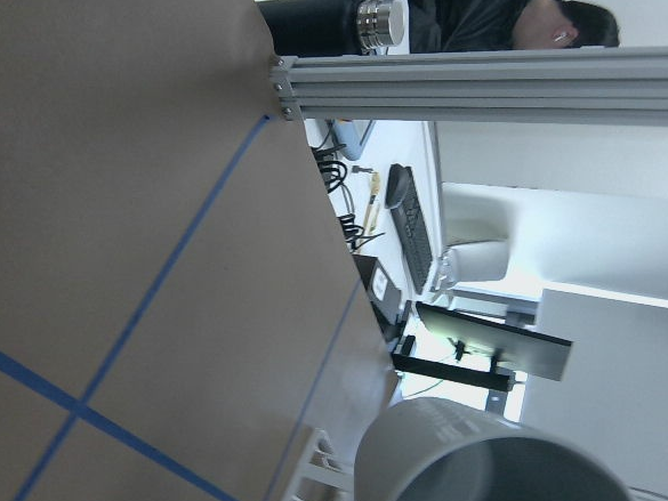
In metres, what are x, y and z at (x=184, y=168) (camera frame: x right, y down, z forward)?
(-0.135, -0.074, 0.477)

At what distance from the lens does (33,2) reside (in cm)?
33.2

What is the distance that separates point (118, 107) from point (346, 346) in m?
0.594

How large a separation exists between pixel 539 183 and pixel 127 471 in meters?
2.224

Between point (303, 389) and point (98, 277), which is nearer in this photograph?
point (98, 277)

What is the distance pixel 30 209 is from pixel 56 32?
0.119 m

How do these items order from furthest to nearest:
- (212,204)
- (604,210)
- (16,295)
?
1. (604,210)
2. (212,204)
3. (16,295)

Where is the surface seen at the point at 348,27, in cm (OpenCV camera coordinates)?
(1.6, -23.6, 56.6)

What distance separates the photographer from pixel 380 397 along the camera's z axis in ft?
3.678

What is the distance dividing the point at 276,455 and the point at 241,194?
0.377 metres

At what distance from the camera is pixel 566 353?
1072mm

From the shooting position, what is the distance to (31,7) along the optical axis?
331 mm

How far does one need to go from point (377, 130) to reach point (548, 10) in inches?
24.34

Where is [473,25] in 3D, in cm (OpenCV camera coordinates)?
(35.6, -57.5, 136.8)

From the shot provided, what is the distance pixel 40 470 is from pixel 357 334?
61.7 cm

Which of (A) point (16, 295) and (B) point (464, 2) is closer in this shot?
(A) point (16, 295)

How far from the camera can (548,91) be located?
1.545ft

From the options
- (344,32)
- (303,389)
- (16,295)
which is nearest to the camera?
(16,295)

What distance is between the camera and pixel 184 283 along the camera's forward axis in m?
0.497

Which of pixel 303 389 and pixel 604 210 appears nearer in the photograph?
pixel 303 389

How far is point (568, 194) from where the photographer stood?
2.289 metres

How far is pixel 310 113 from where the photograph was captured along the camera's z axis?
1.952 feet

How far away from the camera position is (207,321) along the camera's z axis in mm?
538
